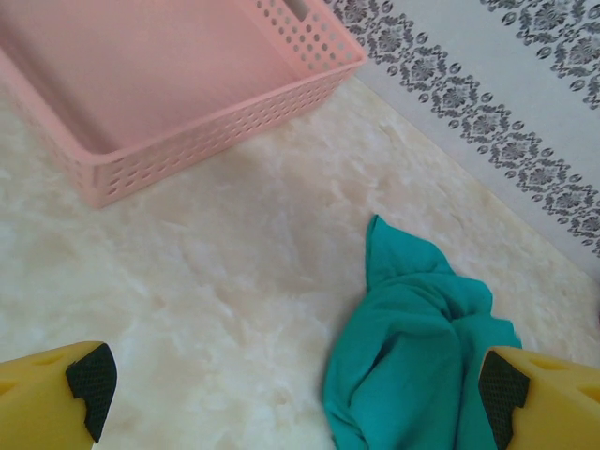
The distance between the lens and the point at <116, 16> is 37 centimetres.
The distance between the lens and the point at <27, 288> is 24 centimetres.
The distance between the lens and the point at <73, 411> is 8 centimetres.
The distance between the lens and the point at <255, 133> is 39 centimetres.
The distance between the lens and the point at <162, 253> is 30 centimetres.
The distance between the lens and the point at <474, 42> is 45 centimetres.
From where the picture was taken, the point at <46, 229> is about 26 centimetres away.
